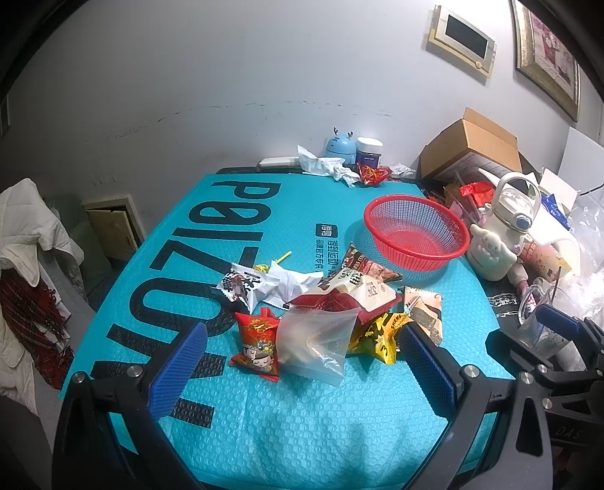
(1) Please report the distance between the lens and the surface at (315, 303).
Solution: 22.0 centimeters
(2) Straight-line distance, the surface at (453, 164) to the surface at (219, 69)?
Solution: 67.0 centimeters
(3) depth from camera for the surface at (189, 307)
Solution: 27.2 centimeters
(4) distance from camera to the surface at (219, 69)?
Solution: 45.7 centimeters
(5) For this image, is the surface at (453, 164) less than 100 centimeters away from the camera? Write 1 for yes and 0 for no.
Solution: 1
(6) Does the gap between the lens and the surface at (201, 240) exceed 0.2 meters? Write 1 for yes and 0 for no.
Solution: 1
